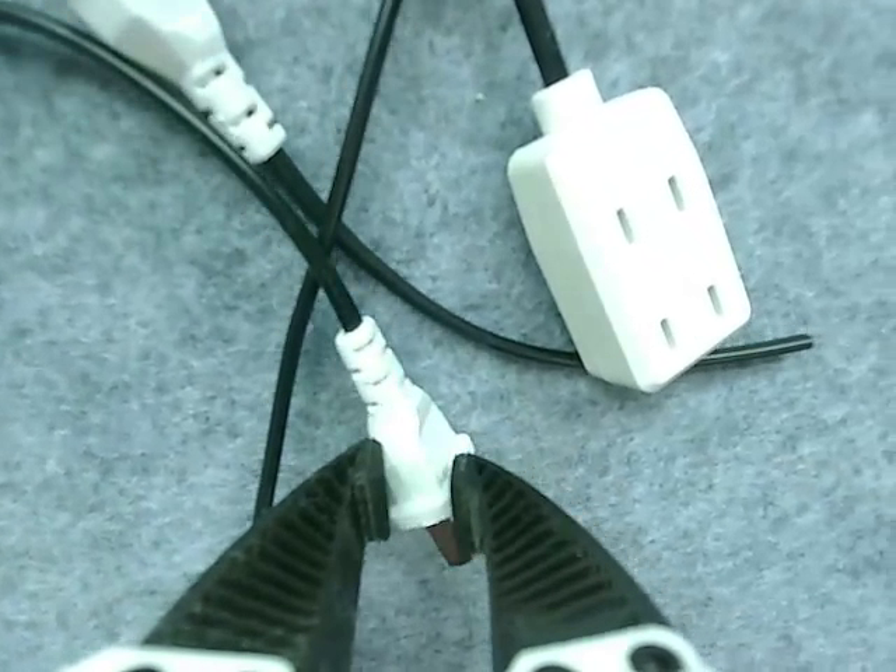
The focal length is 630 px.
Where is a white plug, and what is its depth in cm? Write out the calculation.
Location: (618, 209)
Opposite edges: (565, 80), (684, 370)
Span in the image = √((684 − 565)² + (370 − 80)²) = 313 px
Actual span ≈ 5.7 cm
Depth = focal length × actual span ÷ span in the image = 630 × 5.7 ÷ 313 = 11.5 cm
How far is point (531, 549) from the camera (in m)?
0.10
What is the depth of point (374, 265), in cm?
12.1
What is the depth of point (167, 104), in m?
0.10
